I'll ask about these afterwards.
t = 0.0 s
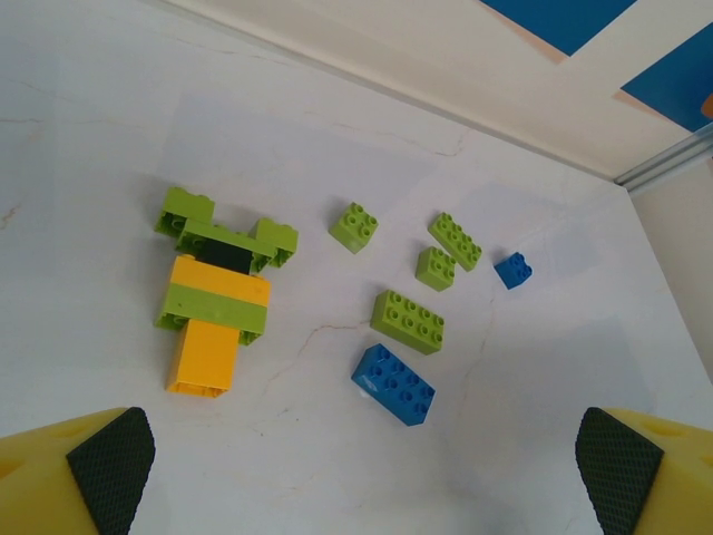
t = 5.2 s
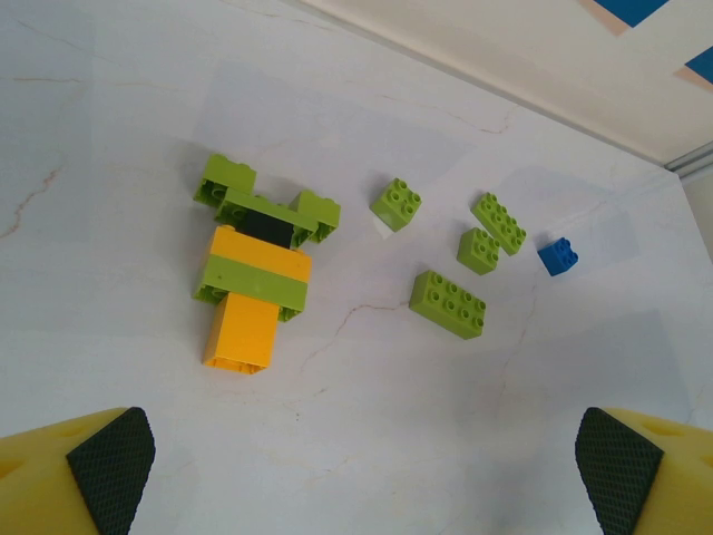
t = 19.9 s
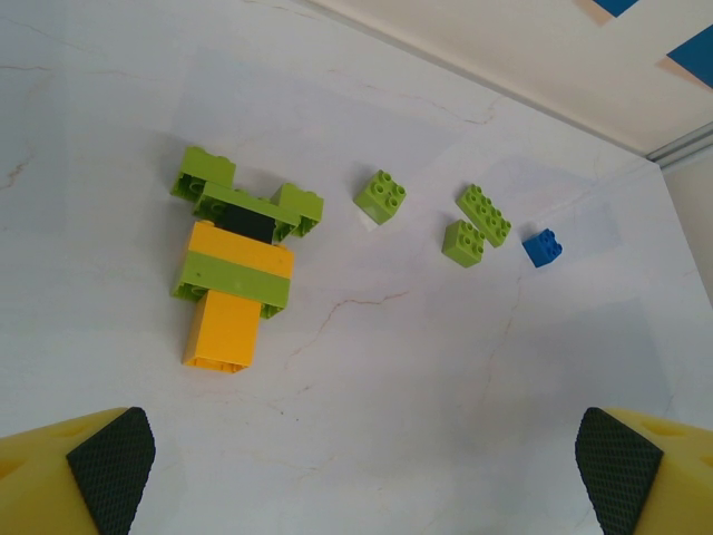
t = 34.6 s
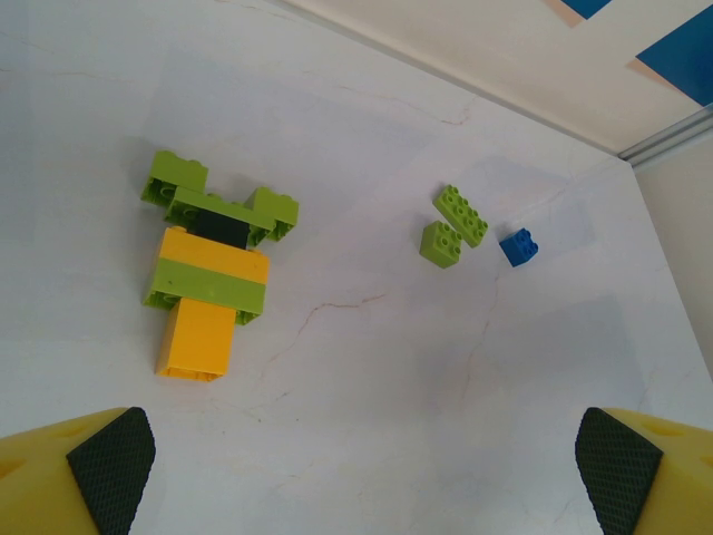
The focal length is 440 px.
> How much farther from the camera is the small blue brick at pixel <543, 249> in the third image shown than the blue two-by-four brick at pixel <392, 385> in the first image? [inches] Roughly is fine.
5in
